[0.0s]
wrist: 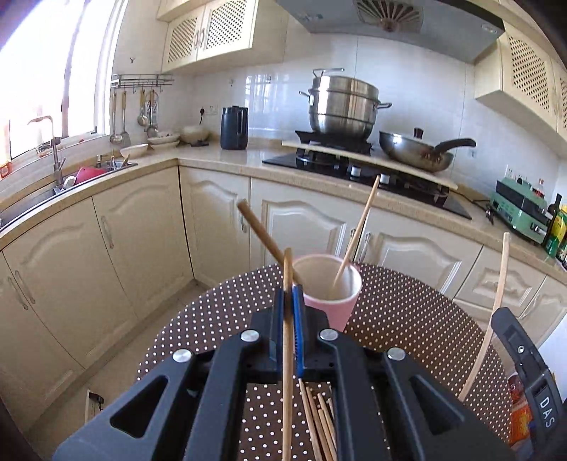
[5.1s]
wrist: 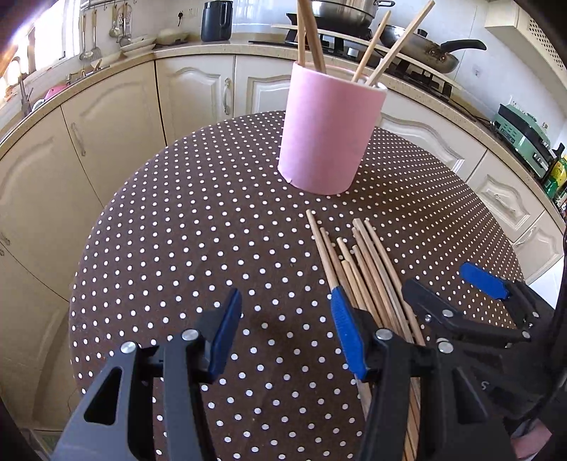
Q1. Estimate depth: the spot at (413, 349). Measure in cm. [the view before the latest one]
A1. The camera is 26.0 centimeters from the spot at (413, 349).

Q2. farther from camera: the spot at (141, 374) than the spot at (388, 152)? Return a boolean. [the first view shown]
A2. false

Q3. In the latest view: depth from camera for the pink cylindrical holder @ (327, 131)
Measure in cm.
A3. It's 14.9 centimeters away.

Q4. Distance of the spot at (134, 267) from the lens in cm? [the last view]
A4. Around 13.3 centimeters.

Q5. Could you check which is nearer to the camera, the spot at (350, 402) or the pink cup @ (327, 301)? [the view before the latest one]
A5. The spot at (350, 402), by the look of it.

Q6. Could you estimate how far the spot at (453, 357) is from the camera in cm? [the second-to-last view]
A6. 23.2 centimeters, roughly.

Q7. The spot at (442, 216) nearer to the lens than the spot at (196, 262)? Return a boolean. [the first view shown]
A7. true

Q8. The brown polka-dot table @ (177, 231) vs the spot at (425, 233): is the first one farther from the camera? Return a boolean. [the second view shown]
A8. false

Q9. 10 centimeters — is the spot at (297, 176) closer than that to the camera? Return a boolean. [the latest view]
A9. false

